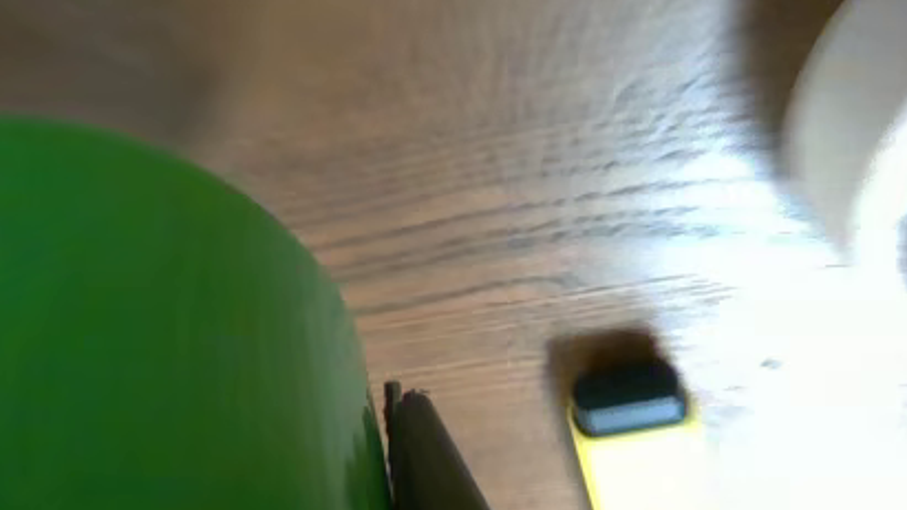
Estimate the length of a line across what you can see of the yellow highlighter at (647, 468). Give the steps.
Real size ~ 2.3 cm
Edge pixels: (586, 481), (702, 457)
Size in the image = sqrt((702 - 586)**2 + (481 - 457)**2) = 118 px
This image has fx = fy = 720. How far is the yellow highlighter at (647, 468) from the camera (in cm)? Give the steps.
Distance = focal length * real size / size in the image = 720 * 2.3 / 118 = 14.0 cm
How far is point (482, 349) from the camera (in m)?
0.145
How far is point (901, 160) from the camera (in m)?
0.093
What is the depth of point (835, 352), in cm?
13.9
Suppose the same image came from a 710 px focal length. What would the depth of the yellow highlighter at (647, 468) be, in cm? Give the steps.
Distance = focal length * real size / size in the image = 710 * 2.3 / 118 = 13.8 cm
